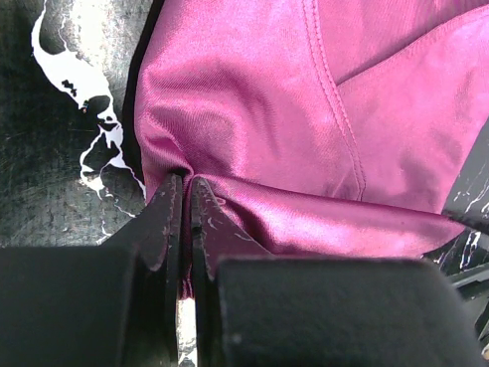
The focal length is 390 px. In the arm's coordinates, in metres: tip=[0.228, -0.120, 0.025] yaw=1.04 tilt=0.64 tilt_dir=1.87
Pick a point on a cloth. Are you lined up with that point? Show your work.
Cloth: at (325, 76)
Spot straight below the gripper: (190, 185)
Offset right in the picture ≈ 0.076 m
Offset up in the picture ≈ 0.032 m
Picture right, in the arm's axes = (cos(yaw), sin(yaw)) = (cos(1.04), sin(1.04)) = (0.506, 0.862)
Picture up, in the arm's axes = (-sin(yaw), cos(yaw)) = (-0.862, 0.506)
Move = offset right × picture right + offset up × picture up = 0.076 × (0.506, 0.862) + 0.032 × (-0.862, 0.506) = (0.011, 0.082) m
Goal = tip + move = (0.228, -0.120) + (0.011, 0.082) = (0.239, -0.038) m
Length of the move = √(0.011² + 0.082²) = 0.083 m
Lined up (within 0.02 m)? 0.083 ≥ 0.02, so no
